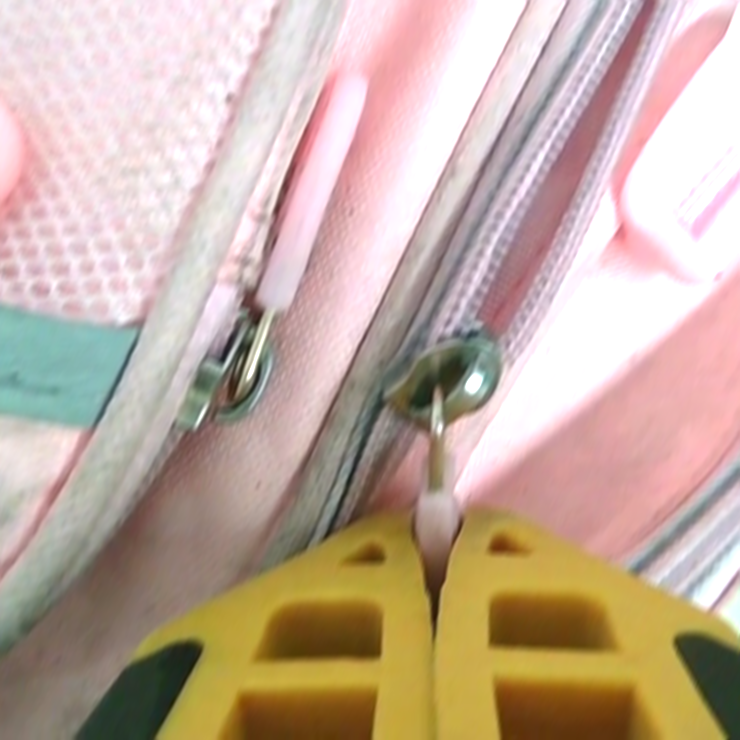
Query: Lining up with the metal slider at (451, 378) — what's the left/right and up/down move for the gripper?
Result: Go 0.1 centimetres to the right and 2.1 centimetres up.
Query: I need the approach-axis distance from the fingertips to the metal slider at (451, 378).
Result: 0.8 centimetres in the pointing direction.
